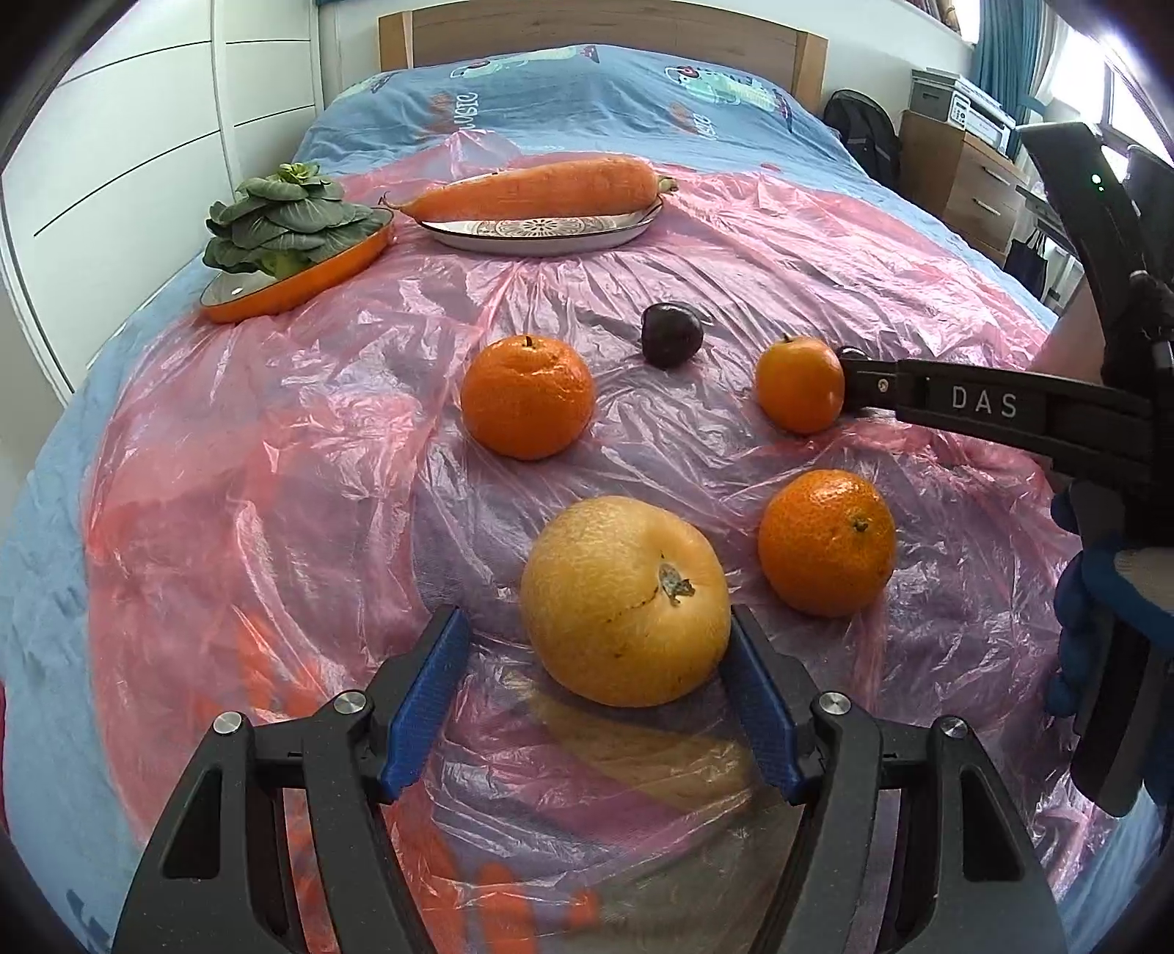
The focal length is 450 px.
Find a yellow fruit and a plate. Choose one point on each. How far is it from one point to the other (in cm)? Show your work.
Yellow fruit: at (625, 594), depth ≈ 9.0 cm
Plate: at (593, 233), depth ≈ 24.6 cm
Offset in the image plane ≈ 18.3 cm
Depth offset = 24.6 − 9.0 = 15.6 cm
Total distance = √(offset in the image plane² + depth offset²) = √(18.3² + 15.6²) = 24.0 cm
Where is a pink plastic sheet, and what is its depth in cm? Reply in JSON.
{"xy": [295, 492], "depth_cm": 12.0}
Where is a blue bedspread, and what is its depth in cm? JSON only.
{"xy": [723, 124], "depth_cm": 75.9}
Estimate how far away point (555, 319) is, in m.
0.198
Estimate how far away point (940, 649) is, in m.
0.108
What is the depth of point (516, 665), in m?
0.105
